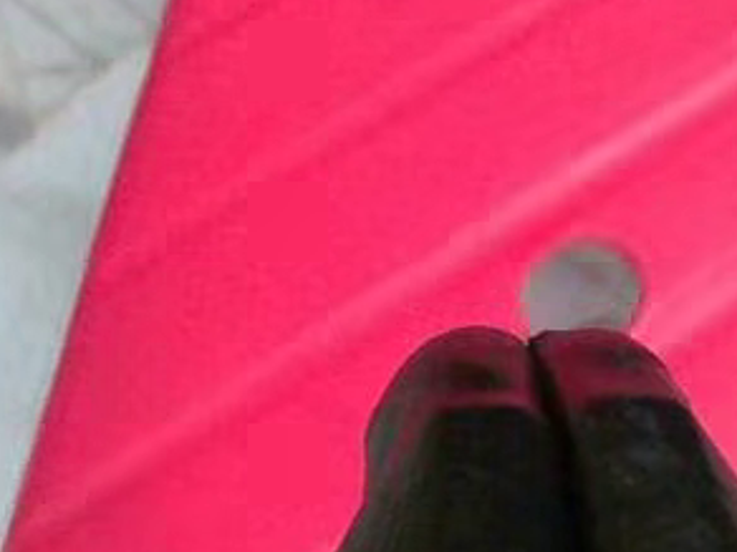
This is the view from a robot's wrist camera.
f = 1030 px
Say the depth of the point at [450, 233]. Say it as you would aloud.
Eleven inches
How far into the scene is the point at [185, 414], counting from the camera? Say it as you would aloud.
Eleven inches
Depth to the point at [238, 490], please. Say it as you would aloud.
Ten inches
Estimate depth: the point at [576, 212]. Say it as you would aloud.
Eleven inches
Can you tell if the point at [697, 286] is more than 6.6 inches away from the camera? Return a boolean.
True
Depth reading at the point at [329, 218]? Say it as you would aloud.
Eleven inches
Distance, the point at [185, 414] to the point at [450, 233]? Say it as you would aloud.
Three inches
